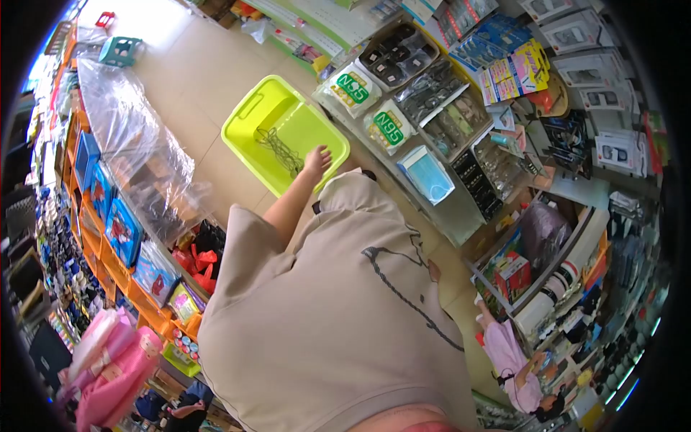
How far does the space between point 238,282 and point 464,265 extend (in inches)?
77.16

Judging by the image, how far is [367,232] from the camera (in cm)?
40.8

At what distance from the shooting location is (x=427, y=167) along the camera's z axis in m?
0.67

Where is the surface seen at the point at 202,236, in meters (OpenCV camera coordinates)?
(-1.010, 0.145, 1.394)

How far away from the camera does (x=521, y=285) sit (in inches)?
52.25

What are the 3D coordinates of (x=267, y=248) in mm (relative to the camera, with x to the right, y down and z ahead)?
(-135, 59, 395)

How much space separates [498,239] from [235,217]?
192.0 centimetres

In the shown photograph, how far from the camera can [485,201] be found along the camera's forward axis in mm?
683

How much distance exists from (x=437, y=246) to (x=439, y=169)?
1.20 meters

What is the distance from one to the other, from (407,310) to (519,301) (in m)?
1.26

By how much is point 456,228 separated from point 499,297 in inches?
36.68

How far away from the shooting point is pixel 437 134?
66.2 cm

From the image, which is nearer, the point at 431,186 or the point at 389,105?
the point at 389,105

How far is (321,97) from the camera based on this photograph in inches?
26.02

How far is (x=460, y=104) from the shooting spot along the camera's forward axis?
0.63 meters

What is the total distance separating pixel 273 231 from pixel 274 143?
0.84 meters

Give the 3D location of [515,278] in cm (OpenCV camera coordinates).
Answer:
(136.7, 48.4, 127.4)

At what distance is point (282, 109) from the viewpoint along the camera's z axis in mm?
1033

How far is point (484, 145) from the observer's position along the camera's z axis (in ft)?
2.08
